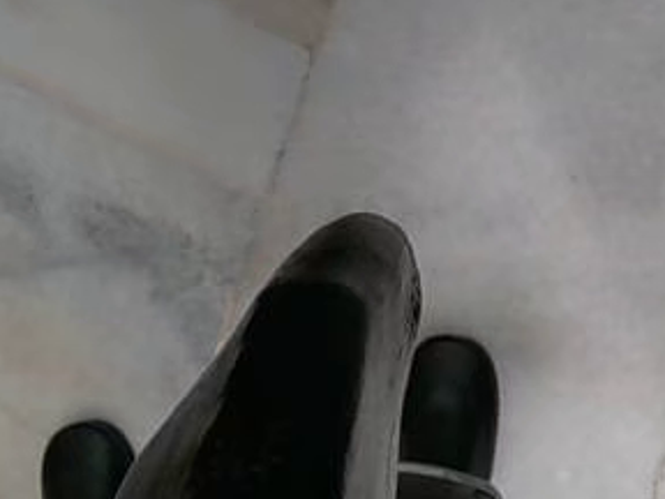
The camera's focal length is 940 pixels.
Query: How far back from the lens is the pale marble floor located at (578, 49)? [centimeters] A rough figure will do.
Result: about 62 centimeters
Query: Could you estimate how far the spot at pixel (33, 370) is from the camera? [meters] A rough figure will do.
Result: about 0.70 meters
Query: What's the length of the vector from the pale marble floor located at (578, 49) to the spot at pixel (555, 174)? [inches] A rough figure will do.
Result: about 3 inches
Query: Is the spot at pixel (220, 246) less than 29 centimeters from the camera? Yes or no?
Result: no
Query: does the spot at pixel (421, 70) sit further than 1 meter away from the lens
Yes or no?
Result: no
